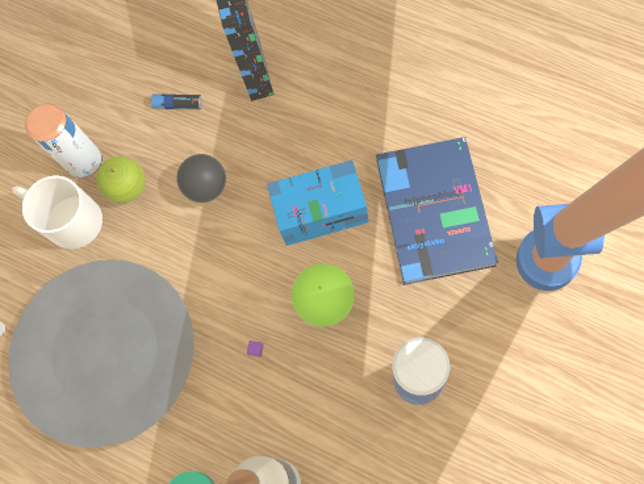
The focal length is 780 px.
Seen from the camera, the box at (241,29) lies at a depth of 0.964 meters.
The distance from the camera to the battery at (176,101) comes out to 1.124 meters.
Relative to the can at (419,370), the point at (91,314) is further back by 0.180 meters.
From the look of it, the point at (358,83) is 1.128 meters from the camera.
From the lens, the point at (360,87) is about 1.125 meters away.
